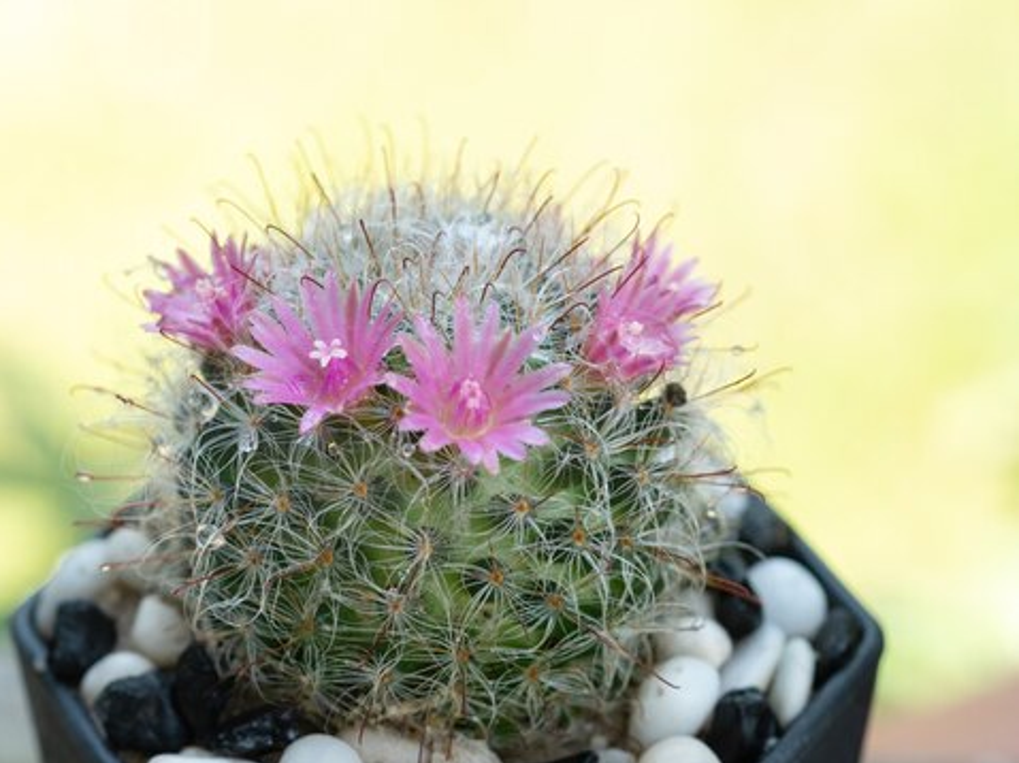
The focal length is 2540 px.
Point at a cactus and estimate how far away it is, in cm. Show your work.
Pixel: (438, 457)
Endpoints: (148, 295), (685, 593)
Apparent size = √((685 − 148)² + (593 − 295)²) = 614 px
Physical size ≈ 6.1 cm
Distance = focal length × physical size ÷ apparent size = 2540 × 6.1 ÷ 614 = 25.2 cm
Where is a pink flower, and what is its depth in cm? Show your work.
Pixel: (476, 388)
Endpoints: (403, 352), (548, 440)
Apparent size = √((548 − 403)² + (440 − 352)²) = 170 px
Physical size ≈ 1.6 cm
Distance = focal length × physical size ÷ apparent size = 2540 × 1.6 ÷ 170 = 23.9 cm
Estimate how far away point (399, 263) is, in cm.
25.8
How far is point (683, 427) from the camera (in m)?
0.264
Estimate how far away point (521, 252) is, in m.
0.262
